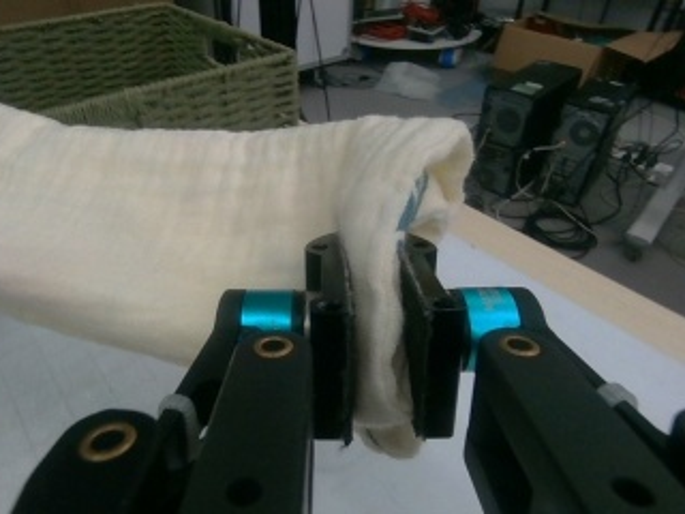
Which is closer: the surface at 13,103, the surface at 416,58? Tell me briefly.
The surface at 13,103, I think.
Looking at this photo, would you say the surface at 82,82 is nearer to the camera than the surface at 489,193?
Yes.
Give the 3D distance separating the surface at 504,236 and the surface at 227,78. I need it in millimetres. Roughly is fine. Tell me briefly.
Just about 282 millimeters.
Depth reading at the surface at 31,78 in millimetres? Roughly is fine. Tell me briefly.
It's 486 millimeters away.
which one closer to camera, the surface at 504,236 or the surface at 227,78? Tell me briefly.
Going with the surface at 227,78.
